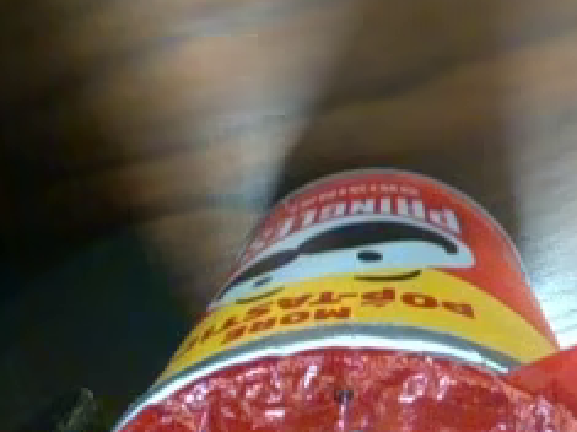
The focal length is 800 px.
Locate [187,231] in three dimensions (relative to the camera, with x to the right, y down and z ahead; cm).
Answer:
(-2.5, 0.4, 20.8)

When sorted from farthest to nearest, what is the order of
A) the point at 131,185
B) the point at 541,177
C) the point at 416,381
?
the point at 131,185 > the point at 541,177 > the point at 416,381

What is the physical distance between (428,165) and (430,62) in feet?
0.081

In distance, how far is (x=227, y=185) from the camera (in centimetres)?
20.2

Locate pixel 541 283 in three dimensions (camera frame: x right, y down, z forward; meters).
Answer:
(0.062, 0.016, 0.191)

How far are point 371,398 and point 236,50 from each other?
0.423ft

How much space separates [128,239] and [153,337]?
2.8 cm

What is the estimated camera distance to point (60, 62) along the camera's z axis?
20.2 cm

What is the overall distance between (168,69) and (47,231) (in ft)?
0.185

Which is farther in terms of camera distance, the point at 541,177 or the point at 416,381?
the point at 541,177

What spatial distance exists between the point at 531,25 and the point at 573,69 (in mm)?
14

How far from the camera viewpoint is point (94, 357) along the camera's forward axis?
0.226m

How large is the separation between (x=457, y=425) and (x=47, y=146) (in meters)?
0.160

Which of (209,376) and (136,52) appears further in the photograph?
(136,52)

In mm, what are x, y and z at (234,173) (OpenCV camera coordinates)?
(-13, -11, 200)

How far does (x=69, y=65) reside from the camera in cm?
20.1

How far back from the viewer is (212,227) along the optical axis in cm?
20.6

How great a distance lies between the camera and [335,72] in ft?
0.613

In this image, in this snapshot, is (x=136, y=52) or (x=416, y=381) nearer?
(x=416, y=381)

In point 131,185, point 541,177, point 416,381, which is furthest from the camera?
point 131,185

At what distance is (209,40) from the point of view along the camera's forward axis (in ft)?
0.627

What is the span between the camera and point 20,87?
0.676 feet

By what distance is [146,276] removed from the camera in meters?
0.214
